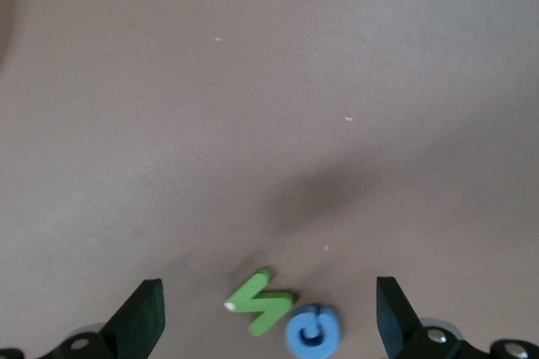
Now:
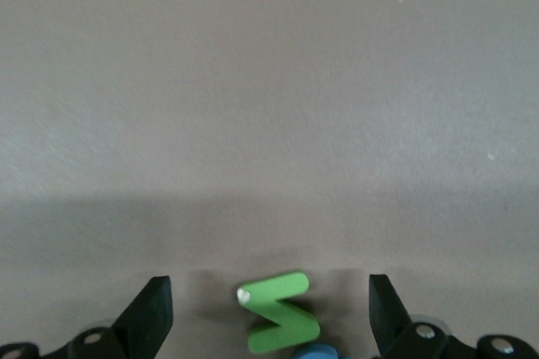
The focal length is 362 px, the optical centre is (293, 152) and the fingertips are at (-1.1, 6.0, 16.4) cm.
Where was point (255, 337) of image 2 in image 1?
[252, 325]
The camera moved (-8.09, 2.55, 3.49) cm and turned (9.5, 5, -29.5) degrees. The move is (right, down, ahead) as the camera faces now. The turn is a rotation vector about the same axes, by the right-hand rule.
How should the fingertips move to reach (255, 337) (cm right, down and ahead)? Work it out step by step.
Match in image 1: (252, 325)
Lens distortion: small
With the camera's turn undone = (252, 325) rotated by (-9.5, -5, 29.5) degrees = (109, 350)
Parallax in x = 109 - 255 = -146 px
Pixels from centre = 109 - 293 = -184 px
Depth = (focal length * move right - pixels from centre * move ahead) / parallax = (362 * (-8.09) - (-184) * 3.49) / (-146) = (-2928.58 - (-642.16)) / (-146) = -2286.42 / (-146) = 15.7 cm
Right of the camera = (x - centre x) * depth / focal length = (255 - 293) * 15.7 / 362 = -1.6 cm
Down from the camera = (y - centre y) * depth / focal length = (337 - 152) * 15.7 / 362 = 8.0 cm
Offset = (right, down, depth) - fingertips = (-1.6, 8.0, 15.7) - (-1.1, 6.0, 16.4) = (-0.5, 2.0, -0.7) cm
Would closing now pinch that exact spot? no
